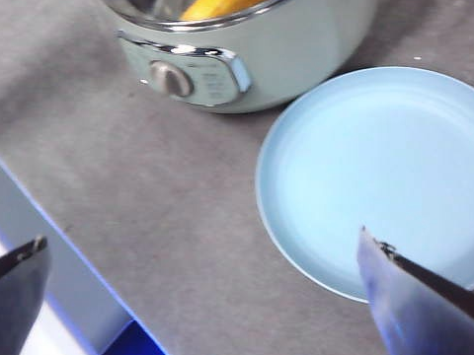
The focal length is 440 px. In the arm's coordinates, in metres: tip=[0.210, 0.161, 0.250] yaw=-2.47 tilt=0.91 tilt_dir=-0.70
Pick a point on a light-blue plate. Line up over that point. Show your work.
Light-blue plate: at (401, 152)
Spot straight below the gripper: (284, 349)
Gap right in the image: about 0.108 m
Gap up in the image: about 0.148 m
Image right, in the arm's axes = (cos(yaw), sin(yaw)) = (cos(-2.47), sin(-2.47)) = (-0.783, -0.622)
Image up, in the arm's axes = (-sin(yaw), cos(yaw)) = (0.622, -0.783)
Move = gap right * image right + gap up * image up = 0.108 * (-0.783, -0.622) + 0.148 * (0.622, -0.783) = (0.007, -0.183) m
Goal = tip + move = (0.210, 0.161) + (0.007, -0.183) = (0.217, -0.022) m
Distance to move = sqrt(0.007^2 + (-0.183)^2) = 0.183 m
Already lined up (within 0.02 m)? 0.183 >= 0.02, so no
